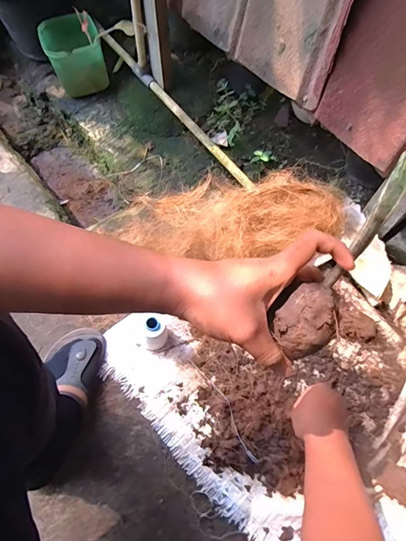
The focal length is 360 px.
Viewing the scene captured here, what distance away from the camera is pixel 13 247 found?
0.24 metres

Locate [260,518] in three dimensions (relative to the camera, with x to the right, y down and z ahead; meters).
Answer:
(0.097, 0.412, 0.602)

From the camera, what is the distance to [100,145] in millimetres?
961

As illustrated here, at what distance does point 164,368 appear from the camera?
706mm

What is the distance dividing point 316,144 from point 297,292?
794 millimetres

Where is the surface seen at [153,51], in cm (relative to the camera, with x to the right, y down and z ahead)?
(-12.2, -54.4, 86.7)

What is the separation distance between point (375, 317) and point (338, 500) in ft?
1.54

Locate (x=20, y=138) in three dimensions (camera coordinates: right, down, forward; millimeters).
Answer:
(-564, -409, 1094)

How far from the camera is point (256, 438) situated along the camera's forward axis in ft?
2.11

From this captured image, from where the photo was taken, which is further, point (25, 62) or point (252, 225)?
point (25, 62)

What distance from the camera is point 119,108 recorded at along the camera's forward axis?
99.5 cm

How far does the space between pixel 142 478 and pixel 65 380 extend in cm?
21.9

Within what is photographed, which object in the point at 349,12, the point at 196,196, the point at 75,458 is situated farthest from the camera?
the point at 196,196

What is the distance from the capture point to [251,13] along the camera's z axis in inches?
25.90

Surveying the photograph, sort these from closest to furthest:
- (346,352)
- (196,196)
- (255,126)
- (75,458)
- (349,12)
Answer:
1. (349,12)
2. (75,458)
3. (346,352)
4. (196,196)
5. (255,126)

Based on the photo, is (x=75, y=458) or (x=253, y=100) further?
(x=253, y=100)

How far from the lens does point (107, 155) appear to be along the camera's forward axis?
3.105ft

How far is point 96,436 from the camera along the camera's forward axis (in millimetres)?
663

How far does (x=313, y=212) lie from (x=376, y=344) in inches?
11.94

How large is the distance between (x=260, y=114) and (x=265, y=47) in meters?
0.31

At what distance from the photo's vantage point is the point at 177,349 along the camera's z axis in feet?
2.37

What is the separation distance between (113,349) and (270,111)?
0.76 metres
